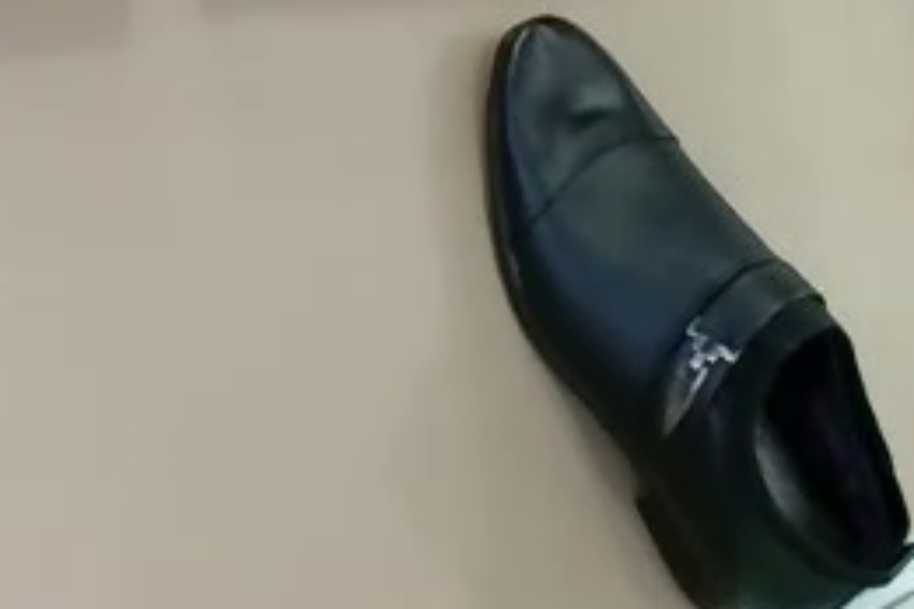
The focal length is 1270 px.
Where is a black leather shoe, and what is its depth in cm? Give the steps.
Pixel: (688, 337)
Edge pixels: (504, 38), (846, 597)
Apparent size = sqrt((846 - 504)^2 + (597 - 38)^2) = 655 px
Actual size ≈ 26.8 cm
Depth = focal length * actual size / apparent size = 1270 * 26.8 / 655 = 52.0 cm
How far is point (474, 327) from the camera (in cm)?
50.6
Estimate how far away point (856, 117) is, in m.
0.671
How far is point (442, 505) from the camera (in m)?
0.487
